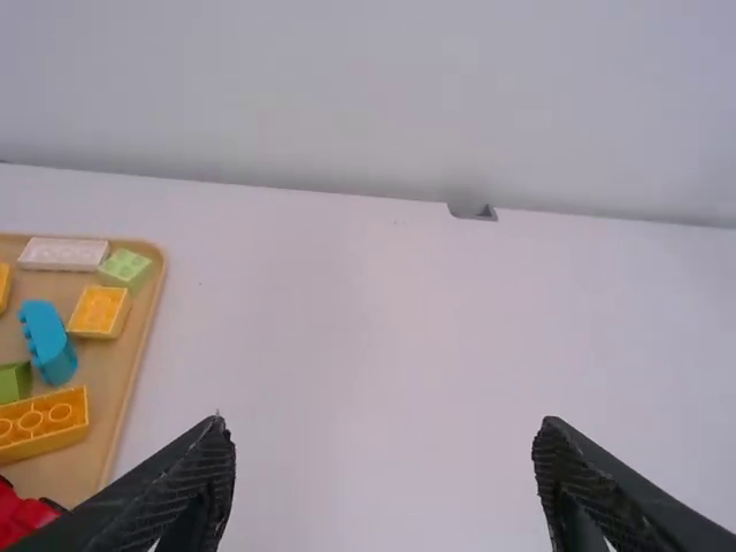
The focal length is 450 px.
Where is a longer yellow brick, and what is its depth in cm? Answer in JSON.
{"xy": [44, 424], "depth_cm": 29.0}
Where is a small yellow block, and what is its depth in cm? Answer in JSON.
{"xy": [99, 312], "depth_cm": 35.4}
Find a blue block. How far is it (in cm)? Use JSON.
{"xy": [48, 342], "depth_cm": 31.6}
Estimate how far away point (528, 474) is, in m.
0.350
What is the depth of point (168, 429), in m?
0.323
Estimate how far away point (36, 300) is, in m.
0.338
